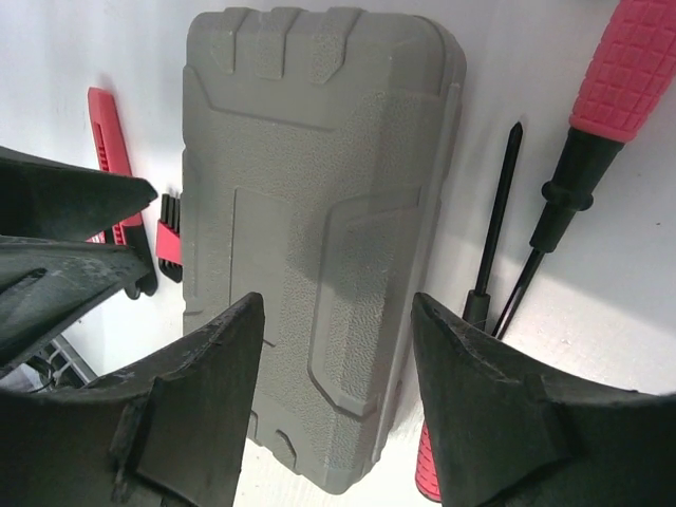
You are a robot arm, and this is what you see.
Depth reading at point column 439, row 332?
1: 0.106 m
2: 0.223 m
3: 0.995 m
4: 0.471 m
Answer: 1
From this vantage point, how far off is point column 351, row 94?
1: 0.074 m
2: 0.243 m
3: 0.134 m
4: 0.441 m
Answer: 3
So how far away from us is point column 623, row 175 in this picture?
1: 0.134 m
2: 0.258 m
3: 0.497 m
Answer: 1
Guess how far point column 31, row 73 is from the lens.
1: 0.215 m
2: 0.370 m
3: 1.095 m
4: 0.637 m
Answer: 2
Where along the depth axis is point column 481, row 120, counting from the camera?
1: 0.106 m
2: 0.155 m
Answer: 2
I'm trying to tell which is farther from the camera, point column 505, row 264 or point column 334, row 19.
1: point column 334, row 19
2: point column 505, row 264
Answer: 2
